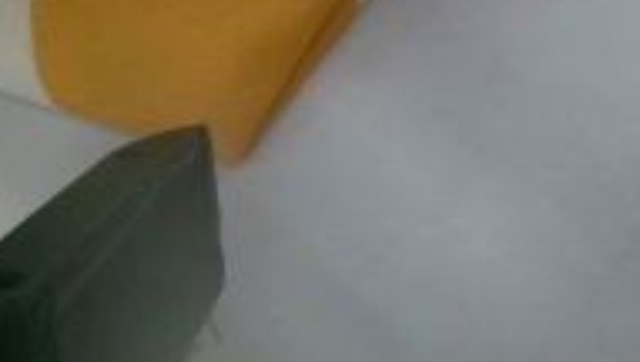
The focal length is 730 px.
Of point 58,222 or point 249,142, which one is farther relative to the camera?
point 249,142

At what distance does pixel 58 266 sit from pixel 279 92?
0.079 meters

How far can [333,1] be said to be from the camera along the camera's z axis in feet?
0.433

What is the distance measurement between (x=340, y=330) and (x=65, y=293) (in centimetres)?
8.8

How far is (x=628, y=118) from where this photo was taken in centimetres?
13.4

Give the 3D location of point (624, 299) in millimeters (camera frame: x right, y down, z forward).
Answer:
(58, 23, 134)

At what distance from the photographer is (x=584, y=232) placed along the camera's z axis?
13.6 centimetres

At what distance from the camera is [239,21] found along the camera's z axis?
0.131m

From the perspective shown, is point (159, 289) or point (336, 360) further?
point (336, 360)

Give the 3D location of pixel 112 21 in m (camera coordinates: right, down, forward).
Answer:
(-0.036, -0.029, 0.137)

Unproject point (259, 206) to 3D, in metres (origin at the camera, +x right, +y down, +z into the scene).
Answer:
(-0.011, 0.005, 0.154)

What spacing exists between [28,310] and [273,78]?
8.0cm

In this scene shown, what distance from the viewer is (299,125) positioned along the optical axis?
152 mm

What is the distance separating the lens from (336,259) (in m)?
0.150

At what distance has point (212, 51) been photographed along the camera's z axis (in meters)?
0.135

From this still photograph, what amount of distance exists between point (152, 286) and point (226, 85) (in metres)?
0.062

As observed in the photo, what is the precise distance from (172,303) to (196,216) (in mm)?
10

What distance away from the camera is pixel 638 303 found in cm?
13.3

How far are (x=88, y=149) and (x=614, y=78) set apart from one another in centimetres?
10.8

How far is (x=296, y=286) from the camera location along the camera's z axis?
0.152 metres
